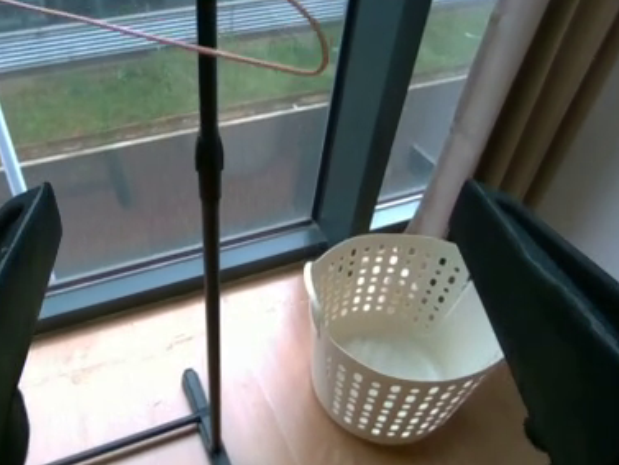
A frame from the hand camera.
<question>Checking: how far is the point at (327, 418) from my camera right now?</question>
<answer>Around 1.29 metres.</answer>
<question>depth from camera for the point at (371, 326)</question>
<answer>Around 1.44 metres.</answer>
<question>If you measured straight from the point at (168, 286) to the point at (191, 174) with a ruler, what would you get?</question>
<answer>Around 0.32 metres.</answer>
